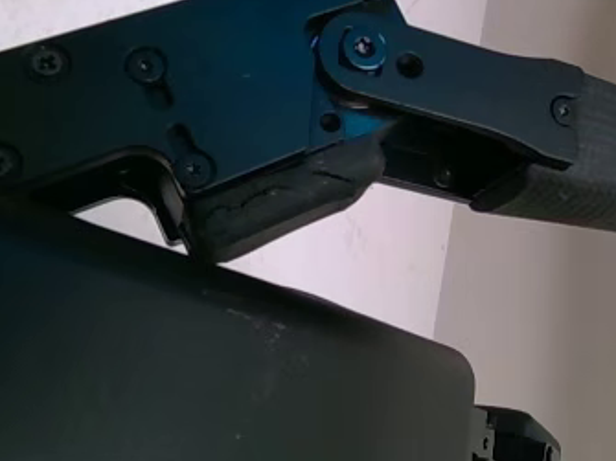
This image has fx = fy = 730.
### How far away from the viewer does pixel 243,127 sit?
Estimated at 8.3 centimeters.

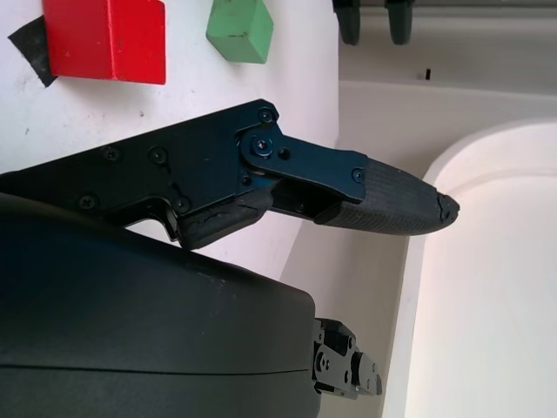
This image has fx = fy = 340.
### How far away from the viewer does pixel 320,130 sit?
Estimated at 83.9 centimeters.

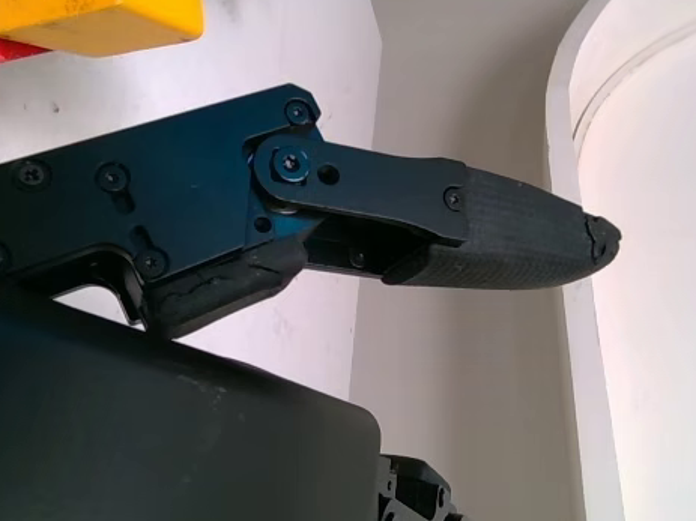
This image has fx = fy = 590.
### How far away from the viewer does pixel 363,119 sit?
Estimated at 87.1 centimeters.

